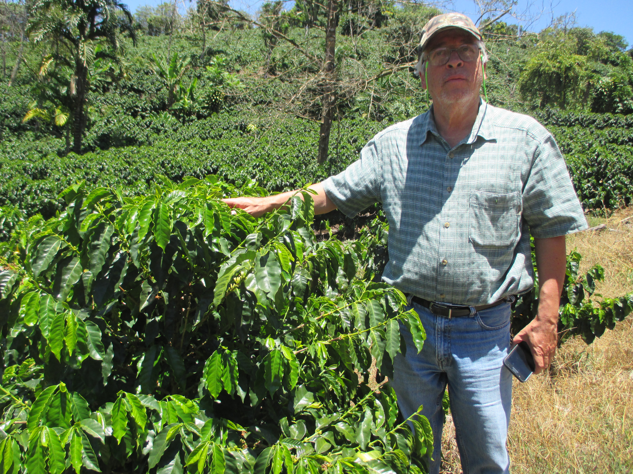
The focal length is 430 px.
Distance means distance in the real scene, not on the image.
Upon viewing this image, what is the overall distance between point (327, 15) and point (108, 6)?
13925 millimetres

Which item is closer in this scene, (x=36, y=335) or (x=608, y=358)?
(x=36, y=335)

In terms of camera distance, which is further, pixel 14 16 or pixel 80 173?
pixel 14 16

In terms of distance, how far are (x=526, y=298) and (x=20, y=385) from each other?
318 cm

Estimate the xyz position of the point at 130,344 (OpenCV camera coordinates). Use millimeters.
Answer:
(-739, 427, 1725)

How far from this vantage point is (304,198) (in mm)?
1624

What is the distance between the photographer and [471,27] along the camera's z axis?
1.77 metres

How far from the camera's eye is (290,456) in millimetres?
1261

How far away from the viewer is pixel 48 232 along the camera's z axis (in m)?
1.33

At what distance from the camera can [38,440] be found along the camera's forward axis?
1108 millimetres

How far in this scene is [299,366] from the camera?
1529 millimetres

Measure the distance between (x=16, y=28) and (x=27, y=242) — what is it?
5101 centimetres

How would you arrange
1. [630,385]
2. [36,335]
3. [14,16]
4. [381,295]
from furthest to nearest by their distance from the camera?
1. [14,16]
2. [630,385]
3. [381,295]
4. [36,335]

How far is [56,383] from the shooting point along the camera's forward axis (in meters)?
1.38

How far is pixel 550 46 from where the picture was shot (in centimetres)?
2172

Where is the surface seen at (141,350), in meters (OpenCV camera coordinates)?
(-0.64, 0.42, 1.59)

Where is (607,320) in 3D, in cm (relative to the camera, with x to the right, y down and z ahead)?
(220, 63, 327)

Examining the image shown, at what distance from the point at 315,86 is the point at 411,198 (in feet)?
18.6

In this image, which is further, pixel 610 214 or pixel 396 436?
pixel 610 214

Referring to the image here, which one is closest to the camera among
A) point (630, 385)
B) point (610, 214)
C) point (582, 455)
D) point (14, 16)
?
point (582, 455)

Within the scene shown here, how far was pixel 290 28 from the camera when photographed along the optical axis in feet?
108

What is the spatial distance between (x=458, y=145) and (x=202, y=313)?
3.97 ft

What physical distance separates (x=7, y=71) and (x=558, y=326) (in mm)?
45509
